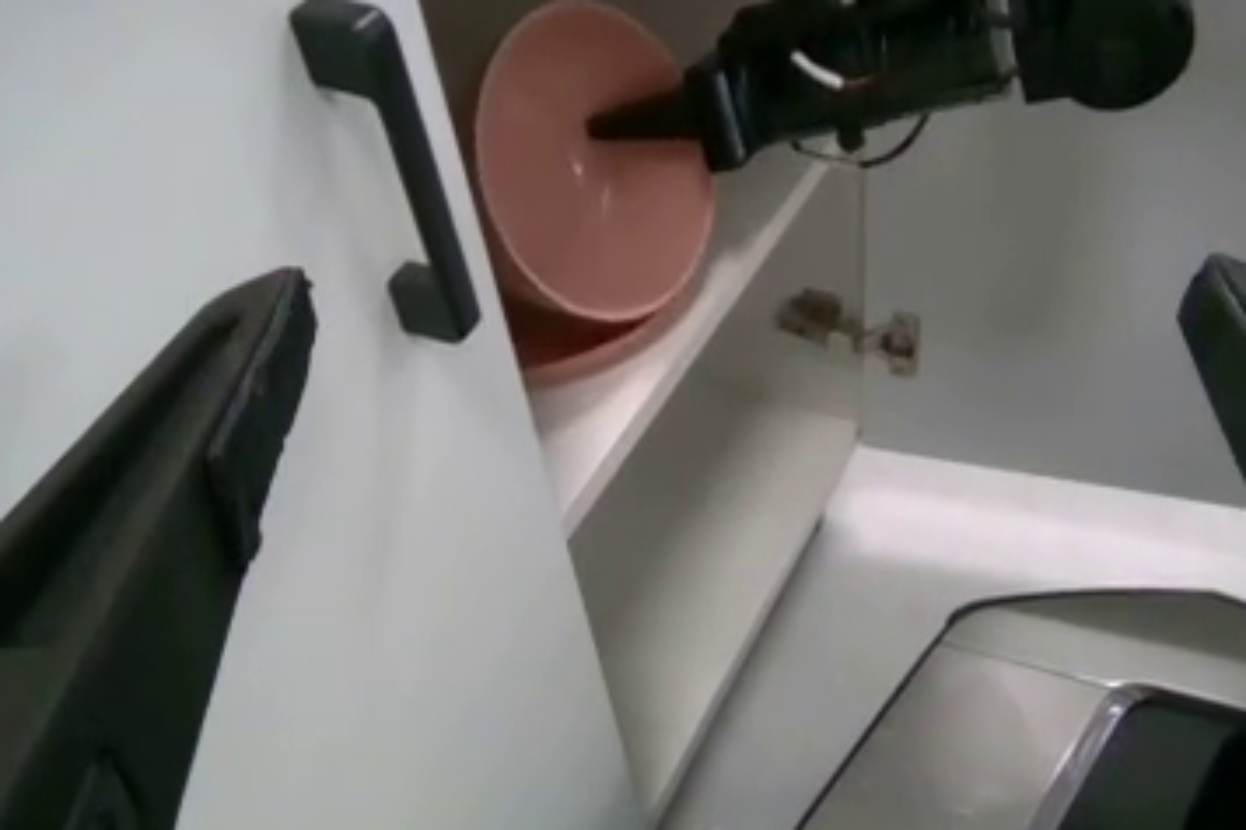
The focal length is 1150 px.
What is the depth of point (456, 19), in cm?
77.2
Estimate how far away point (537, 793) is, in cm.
47.9
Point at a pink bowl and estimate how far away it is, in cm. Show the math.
Pixel: (596, 204)
Opposite edges: (554, 6), (624, 320)
Span in pixels = sqrt((624 - 554)**2 + (320 - 6)**2) = 322 px
Physical span ~ 14.7 cm
Depth = focal length * physical span / span in pixels = 1150 * 14.7 / 322 = 52.5 cm
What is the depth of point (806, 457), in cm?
86.0
